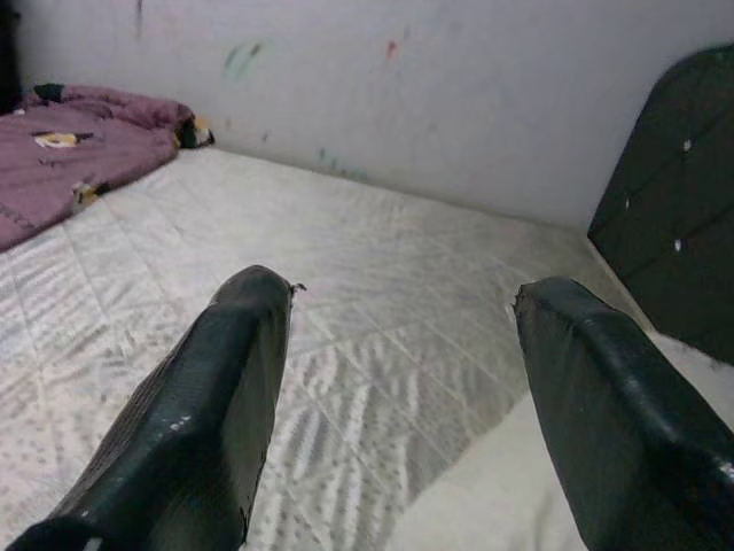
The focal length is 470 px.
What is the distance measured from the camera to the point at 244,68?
4.441 feet

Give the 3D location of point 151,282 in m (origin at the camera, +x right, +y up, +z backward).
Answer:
(-0.362, -0.018, -0.788)

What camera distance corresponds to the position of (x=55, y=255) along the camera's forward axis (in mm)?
807

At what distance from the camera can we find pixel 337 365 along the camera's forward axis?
0.700 m

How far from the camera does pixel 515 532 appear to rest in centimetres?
37.8

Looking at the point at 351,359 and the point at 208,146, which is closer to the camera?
the point at 351,359

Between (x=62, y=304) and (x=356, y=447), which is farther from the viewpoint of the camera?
(x=62, y=304)

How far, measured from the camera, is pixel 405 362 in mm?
738

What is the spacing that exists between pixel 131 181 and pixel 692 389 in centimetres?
123.9

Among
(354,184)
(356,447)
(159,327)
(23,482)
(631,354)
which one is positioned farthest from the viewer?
(354,184)

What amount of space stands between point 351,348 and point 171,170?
79.3 cm

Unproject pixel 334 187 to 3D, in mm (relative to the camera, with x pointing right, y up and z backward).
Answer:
(-92, 241, -1334)

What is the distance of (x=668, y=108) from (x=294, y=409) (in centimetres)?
110.4

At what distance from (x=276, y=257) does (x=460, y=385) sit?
1.441ft

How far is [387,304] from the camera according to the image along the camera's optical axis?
34.15 inches

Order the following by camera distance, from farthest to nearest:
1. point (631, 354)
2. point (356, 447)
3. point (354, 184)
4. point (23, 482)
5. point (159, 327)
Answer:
point (354, 184), point (159, 327), point (356, 447), point (23, 482), point (631, 354)

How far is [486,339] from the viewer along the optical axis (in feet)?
2.737

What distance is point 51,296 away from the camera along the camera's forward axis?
71.3 cm

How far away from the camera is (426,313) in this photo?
0.866 m

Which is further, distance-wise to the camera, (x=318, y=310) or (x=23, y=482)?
(x=318, y=310)

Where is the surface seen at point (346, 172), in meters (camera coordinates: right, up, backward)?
(-0.060, 0.307, -1.442)

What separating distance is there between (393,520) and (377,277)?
20.22 inches

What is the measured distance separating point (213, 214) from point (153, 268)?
0.260m
